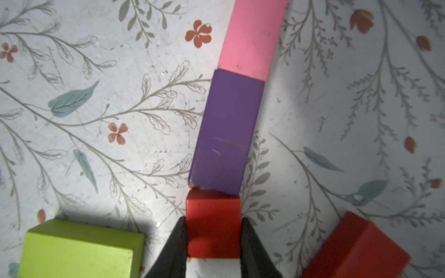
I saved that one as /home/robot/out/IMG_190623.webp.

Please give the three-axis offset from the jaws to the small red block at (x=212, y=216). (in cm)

0.2 cm left, 1.4 cm up, 0.5 cm back

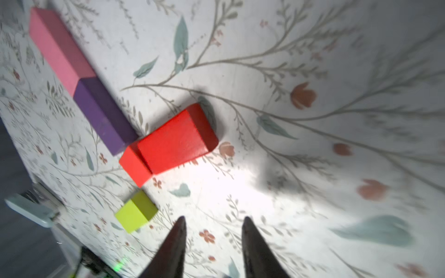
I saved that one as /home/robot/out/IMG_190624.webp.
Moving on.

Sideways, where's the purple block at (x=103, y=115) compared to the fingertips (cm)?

9.3 cm left

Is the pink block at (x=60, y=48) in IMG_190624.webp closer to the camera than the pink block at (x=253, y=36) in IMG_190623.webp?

no

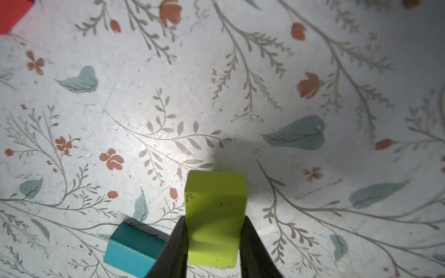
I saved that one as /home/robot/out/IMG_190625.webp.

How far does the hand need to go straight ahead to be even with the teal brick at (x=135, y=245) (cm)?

about 0.8 cm

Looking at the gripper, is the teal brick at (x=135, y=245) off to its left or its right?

left

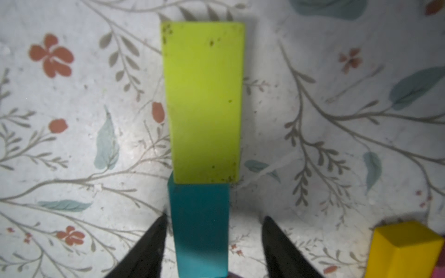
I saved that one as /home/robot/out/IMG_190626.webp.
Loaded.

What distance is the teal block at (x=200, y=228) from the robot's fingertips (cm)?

about 2.0 cm

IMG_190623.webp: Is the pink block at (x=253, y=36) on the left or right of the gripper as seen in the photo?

right

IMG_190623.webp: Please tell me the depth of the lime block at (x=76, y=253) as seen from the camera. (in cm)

about 8.3 cm

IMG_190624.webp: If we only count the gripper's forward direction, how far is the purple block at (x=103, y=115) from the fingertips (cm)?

about 5.8 cm

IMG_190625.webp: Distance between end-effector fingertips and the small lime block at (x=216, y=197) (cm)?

about 3.2 cm

